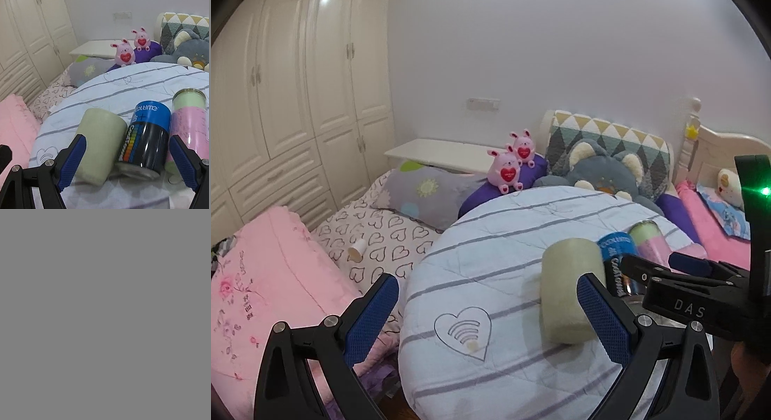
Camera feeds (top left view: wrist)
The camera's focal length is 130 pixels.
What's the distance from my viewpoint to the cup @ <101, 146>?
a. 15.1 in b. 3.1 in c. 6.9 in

c

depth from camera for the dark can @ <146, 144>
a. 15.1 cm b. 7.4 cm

a

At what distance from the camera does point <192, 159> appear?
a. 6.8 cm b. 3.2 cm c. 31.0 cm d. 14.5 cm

a

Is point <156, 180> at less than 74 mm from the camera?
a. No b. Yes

a

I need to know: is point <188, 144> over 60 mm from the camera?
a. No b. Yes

b

